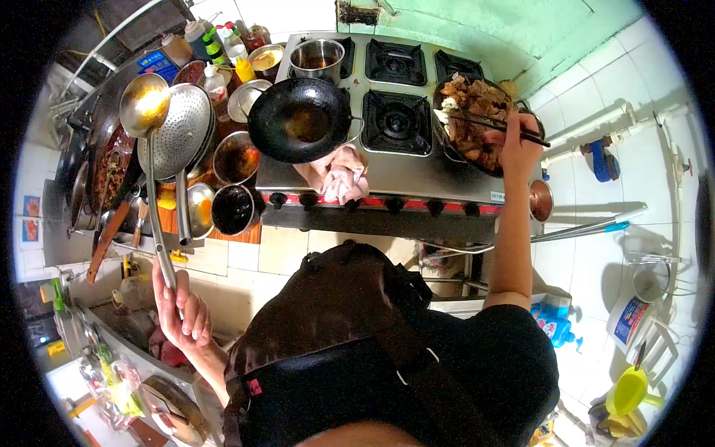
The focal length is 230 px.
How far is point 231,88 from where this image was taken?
643mm

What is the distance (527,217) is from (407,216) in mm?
327

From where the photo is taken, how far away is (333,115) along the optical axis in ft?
1.613

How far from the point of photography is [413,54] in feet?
1.760

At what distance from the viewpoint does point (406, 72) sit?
534mm

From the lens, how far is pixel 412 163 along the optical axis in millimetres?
536

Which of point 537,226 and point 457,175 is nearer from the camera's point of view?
point 457,175

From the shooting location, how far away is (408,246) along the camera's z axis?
1.390 meters

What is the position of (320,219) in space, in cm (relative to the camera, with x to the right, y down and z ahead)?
(-11.5, -1.7, 59.8)

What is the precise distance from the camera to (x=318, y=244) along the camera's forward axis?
1.401 m

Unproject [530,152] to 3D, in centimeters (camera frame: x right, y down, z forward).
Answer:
(24.6, -10.9, 26.0)

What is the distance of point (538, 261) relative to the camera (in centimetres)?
81.3

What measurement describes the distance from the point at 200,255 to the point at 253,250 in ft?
1.448

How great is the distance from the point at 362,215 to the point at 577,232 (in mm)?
845

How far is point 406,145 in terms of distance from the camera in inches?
20.70

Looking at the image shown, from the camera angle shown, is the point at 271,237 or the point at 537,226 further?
the point at 271,237

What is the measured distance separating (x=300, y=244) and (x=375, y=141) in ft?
3.210

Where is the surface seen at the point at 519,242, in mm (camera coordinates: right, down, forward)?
(249, 26, 304)

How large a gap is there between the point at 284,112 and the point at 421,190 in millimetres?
381

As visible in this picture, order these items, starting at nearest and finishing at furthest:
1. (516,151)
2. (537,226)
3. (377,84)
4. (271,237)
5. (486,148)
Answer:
(516,151), (486,148), (377,84), (537,226), (271,237)

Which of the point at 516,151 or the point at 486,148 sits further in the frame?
the point at 486,148

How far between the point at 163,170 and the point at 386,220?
65.0 centimetres

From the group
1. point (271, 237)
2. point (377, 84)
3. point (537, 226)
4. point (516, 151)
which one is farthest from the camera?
point (271, 237)
